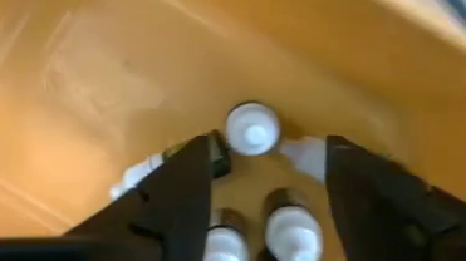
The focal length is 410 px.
How much is the width of the small white-capped bottle at column 254, row 124?
Answer: 1.8 centimeters
Who's closer to the camera, the small white-capped bottle at column 254, row 124 or the bin at column 99, row 5?
Answer: the small white-capped bottle
Not the pixel distance, the real one: how far is the small white-capped bottle at column 254, row 124 from the bin at column 99, row 5?
Answer: 8.7 centimeters
